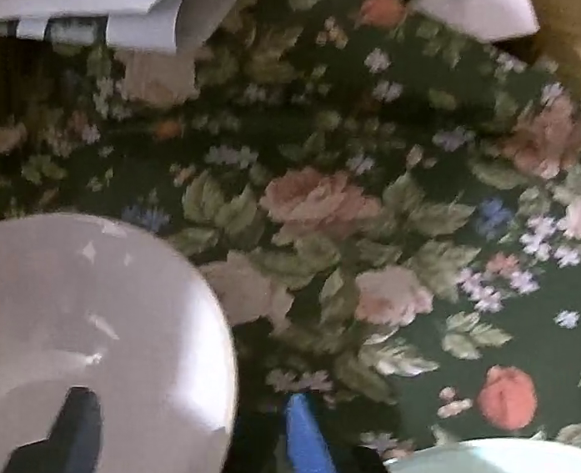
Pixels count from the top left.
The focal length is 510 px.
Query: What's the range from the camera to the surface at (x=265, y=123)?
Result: About 30.8 centimetres from the camera.
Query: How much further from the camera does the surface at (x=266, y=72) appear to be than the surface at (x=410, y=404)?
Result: The surface at (x=266, y=72) sits 7.6 centimetres further back.
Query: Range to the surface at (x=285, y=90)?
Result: I'd estimate 27.6 centimetres.
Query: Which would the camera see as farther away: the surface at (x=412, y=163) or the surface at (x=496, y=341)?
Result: That would be the surface at (x=412, y=163).
